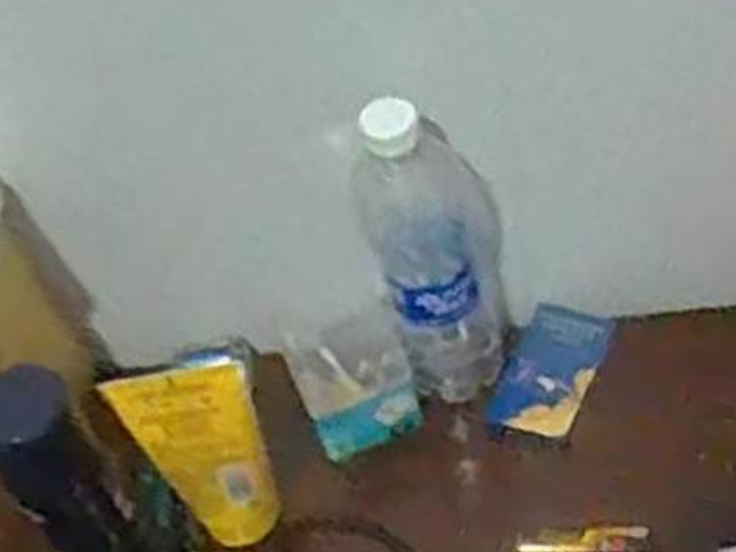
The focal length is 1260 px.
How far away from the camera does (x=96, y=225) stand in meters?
0.830

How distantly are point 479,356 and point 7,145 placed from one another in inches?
12.30

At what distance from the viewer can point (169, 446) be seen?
2.373 ft

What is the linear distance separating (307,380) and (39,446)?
0.194m

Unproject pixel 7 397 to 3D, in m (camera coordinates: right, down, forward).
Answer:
(-0.172, 0.061, 0.642)

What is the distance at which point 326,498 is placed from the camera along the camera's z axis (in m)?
0.825

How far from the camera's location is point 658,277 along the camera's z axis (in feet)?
2.799

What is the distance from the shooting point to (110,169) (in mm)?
804

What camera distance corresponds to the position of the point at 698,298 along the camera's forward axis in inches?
33.83

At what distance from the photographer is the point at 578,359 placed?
2.660 ft

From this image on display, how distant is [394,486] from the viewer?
2.734 ft

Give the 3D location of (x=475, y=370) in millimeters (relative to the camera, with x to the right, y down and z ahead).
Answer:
(73, 63, 830)

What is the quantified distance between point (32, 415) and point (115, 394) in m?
0.059

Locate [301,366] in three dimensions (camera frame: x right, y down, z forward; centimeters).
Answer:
(-4.0, 5.9, 81.1)

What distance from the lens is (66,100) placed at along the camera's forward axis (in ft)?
2.550

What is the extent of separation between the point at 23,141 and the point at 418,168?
24.3cm

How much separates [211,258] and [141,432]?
0.529ft
